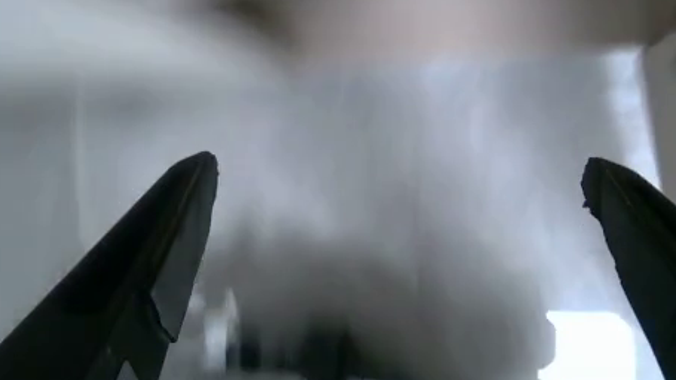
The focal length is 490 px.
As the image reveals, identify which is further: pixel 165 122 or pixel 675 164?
pixel 165 122

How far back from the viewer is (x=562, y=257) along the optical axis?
2.186ft

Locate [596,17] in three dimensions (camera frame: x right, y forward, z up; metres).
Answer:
(0.294, 0.531, 0.197)

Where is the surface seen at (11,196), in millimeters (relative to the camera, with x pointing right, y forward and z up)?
(-454, 705, -9)

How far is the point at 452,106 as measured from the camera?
0.69 metres

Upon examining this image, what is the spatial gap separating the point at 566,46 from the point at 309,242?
44.6cm

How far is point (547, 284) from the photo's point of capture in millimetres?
674

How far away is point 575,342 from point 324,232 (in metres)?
0.39

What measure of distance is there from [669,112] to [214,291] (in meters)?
0.67

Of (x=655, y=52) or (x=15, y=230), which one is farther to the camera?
(x=15, y=230)

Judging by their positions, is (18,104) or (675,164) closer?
(675,164)

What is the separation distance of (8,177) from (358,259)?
50.4 cm

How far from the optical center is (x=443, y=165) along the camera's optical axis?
69.9cm

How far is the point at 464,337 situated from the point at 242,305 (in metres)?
0.35

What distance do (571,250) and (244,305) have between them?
499 mm

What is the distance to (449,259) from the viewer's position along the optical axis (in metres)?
0.71

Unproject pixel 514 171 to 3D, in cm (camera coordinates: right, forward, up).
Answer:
(25.1, 67.5, 2.6)

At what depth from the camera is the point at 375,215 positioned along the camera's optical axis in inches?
28.62

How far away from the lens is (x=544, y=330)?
68.0 centimetres

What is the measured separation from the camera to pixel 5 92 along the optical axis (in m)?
0.67

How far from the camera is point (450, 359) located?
71.6 centimetres
